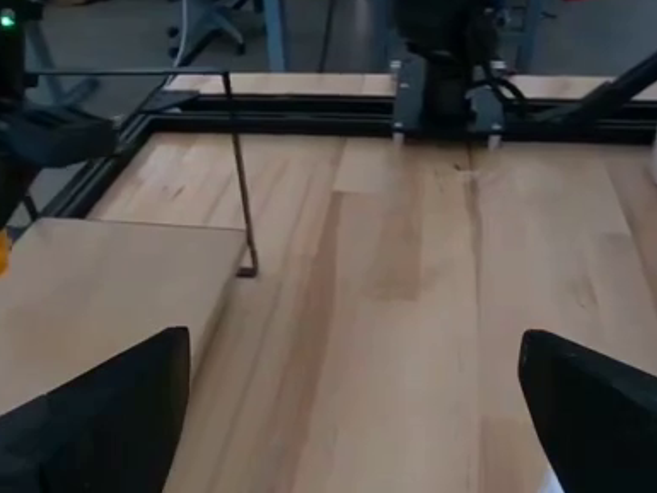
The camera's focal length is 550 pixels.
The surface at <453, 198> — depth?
22.0 in

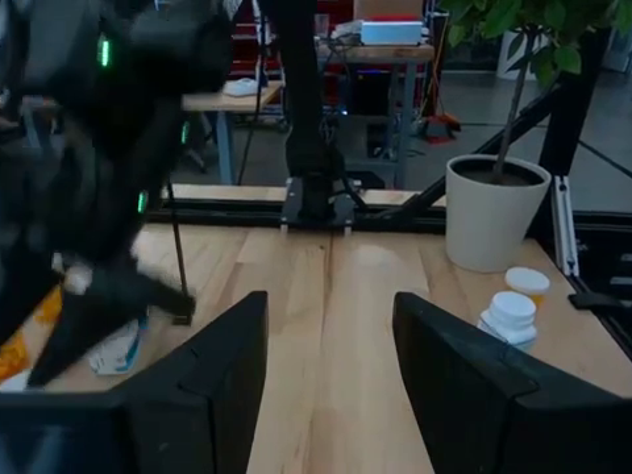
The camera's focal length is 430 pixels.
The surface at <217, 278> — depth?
23.9 in

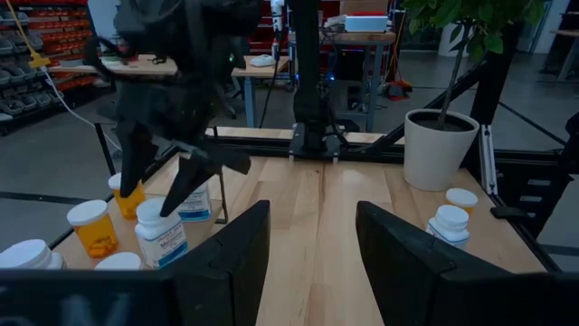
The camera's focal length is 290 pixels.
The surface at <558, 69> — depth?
194.9 in

